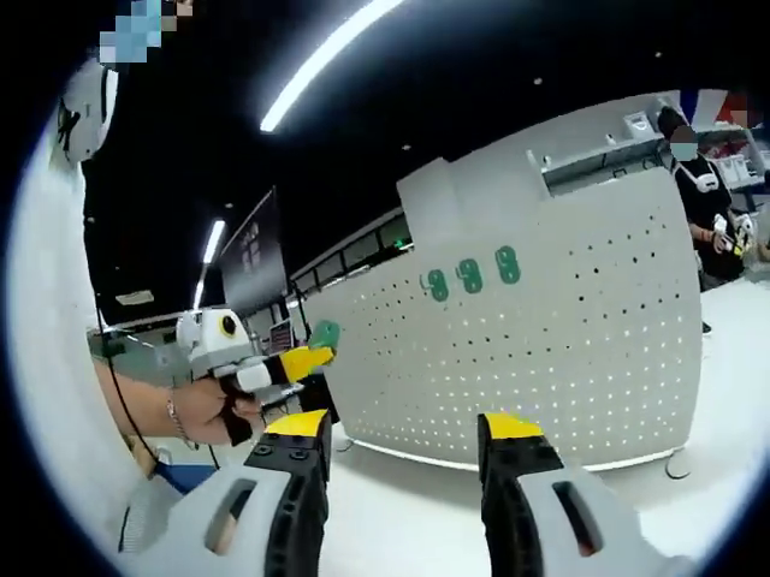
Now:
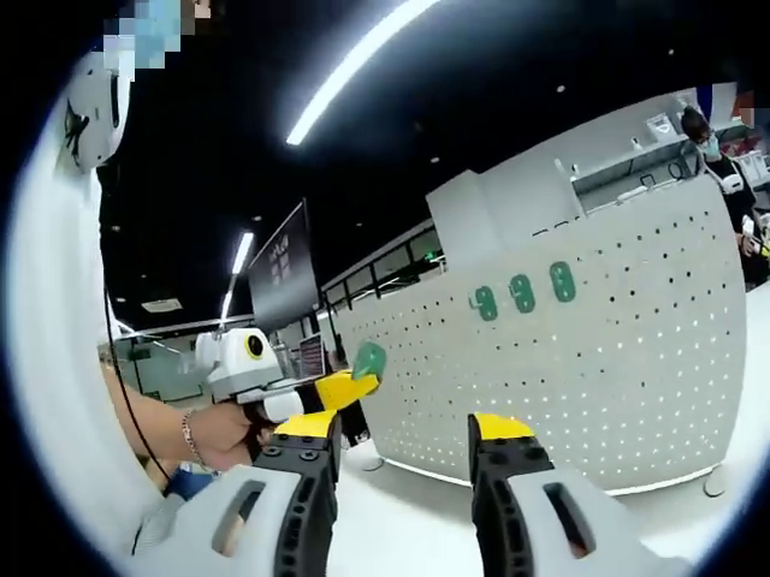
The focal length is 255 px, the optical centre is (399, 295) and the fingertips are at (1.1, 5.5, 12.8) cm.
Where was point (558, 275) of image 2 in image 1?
[505, 259]
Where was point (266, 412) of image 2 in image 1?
[239, 384]
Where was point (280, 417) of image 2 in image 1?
[252, 387]
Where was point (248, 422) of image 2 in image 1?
[224, 395]
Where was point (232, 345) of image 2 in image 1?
[209, 324]
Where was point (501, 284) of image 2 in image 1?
[452, 267]
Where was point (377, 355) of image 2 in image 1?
[332, 330]
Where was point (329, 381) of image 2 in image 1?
[291, 354]
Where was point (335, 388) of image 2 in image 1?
[296, 360]
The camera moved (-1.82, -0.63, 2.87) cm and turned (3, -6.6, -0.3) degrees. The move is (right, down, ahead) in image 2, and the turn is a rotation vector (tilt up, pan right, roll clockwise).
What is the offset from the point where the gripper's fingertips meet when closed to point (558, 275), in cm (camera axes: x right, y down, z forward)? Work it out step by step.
In image 1: (505, 259)
Lens distortion: too large to triangulate
Depth ~ 24.2 cm
Right of the camera ~ 17.6 cm
Down from the camera ~ -2.2 cm
From the fingertips = (right, down, depth) - fingertips = (17.6, -2.2, 24.2) - (1.1, 5.5, 12.8) = (16.5, -7.7, 11.4) cm
If I closed now, would that point be between the fingertips? no
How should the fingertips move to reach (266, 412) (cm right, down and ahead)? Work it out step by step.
In image 1: (239, 384)
Lens distortion: too large to triangulate
Depth ~ 17.6 cm
Right of the camera ~ -11.2 cm
Down from the camera ~ 9.9 cm
From the fingertips = (right, down, depth) - fingertips = (-11.2, 9.9, 17.6) - (1.1, 5.5, 12.8) = (-12.3, 4.4, 4.8) cm
If I closed now, would that point be between the fingertips? no
